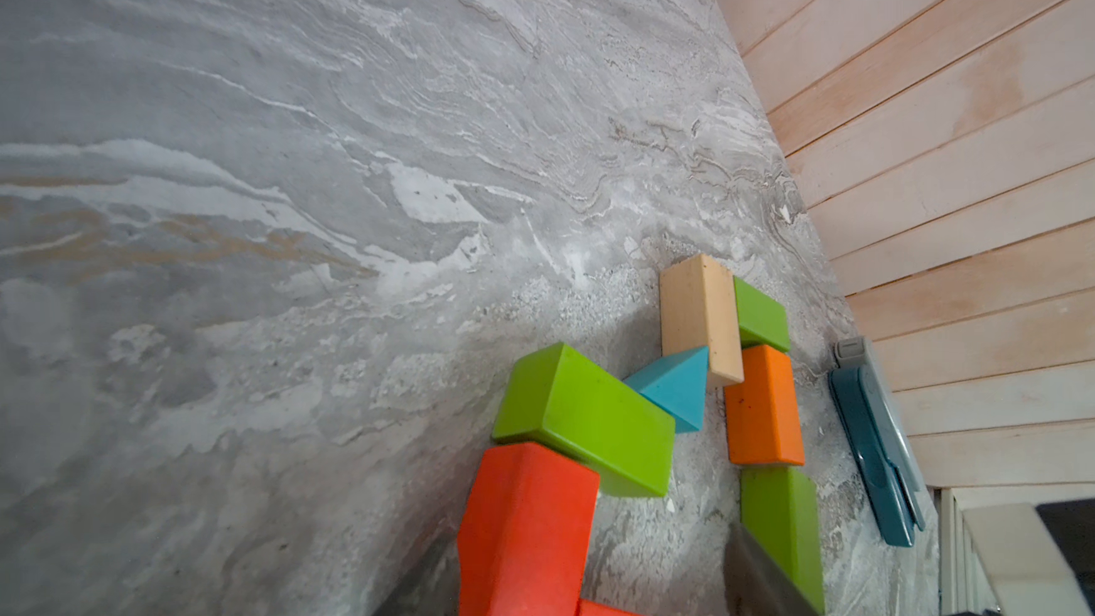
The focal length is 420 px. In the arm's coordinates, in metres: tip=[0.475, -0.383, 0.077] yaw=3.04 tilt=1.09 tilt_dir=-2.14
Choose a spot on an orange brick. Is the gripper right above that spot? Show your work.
Orange brick: pixel (760, 402)
Going straight down, the gripper lands at: (527, 540)
Offset right in the image ≈ 0.153 m
Offset up in the image ≈ 0.059 m
Image right, in the arm's axes = (cos(yaw), sin(yaw)) = (cos(3.04), sin(3.04)) = (-0.995, 0.101)
Image up, in the arm's axes = (-sin(yaw), cos(yaw)) = (-0.101, -0.995)
Move = offset right × image right + offset up × image up = 0.153 × (-0.995, 0.101) + 0.059 × (-0.101, -0.995) = (-0.158, -0.043) m
Target = tip + move = (0.475, -0.383) + (-0.158, -0.043) = (0.317, -0.426) m
Length of the move = √((-0.158)² + (-0.043)²) = 0.164 m
Lined up (within 0.02 m)? 0.164 ≥ 0.02, so no
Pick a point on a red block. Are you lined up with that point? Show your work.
Red block: pixel (529, 512)
Going straight down, the gripper lands at: (527, 540)
Offset right in the image ≈ 0.000 m
Offset up in the image ≈ 0.006 m
Image right, in the arm's axes = (cos(yaw), sin(yaw)) = (cos(3.04), sin(3.04)) = (-0.995, 0.101)
Image up, in the arm's axes = (-sin(yaw), cos(yaw)) = (-0.101, -0.995)
Move = offset right × image right + offset up × image up = 0.000 × (-0.995, 0.101) + 0.006 × (-0.101, -0.995) = (-0.001, -0.006) m
Target = tip + move = (0.475, -0.383) + (-0.001, -0.006) = (0.474, -0.389) m
Length of the move = √((-0.001)² + (-0.006)²) = 0.006 m
Lined up (within 0.02 m)? 0.006 < 0.02, so yes
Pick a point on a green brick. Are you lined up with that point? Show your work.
Green brick: pixel (571, 408)
Going straight down, the gripper lands at: (527, 540)
Offset right in the image ≈ 0.013 m
Offset up in the image ≈ 0.034 m
Image right, in the arm's axes = (cos(yaw), sin(yaw)) = (cos(3.04), sin(3.04)) = (-0.995, 0.101)
Image up, in the arm's axes = (-sin(yaw), cos(yaw)) = (-0.101, -0.995)
Move = offset right × image right + offset up × image up = 0.013 × (-0.995, 0.101) + 0.034 × (-0.101, -0.995) = (-0.016, -0.033) m
Target = tip + move = (0.475, -0.383) + (-0.016, -0.033) = (0.459, -0.416) m
Length of the move = √((-0.016)² + (-0.033)²) = 0.037 m
Lined up (within 0.02 m)? 0.037 ≥ 0.02, so no
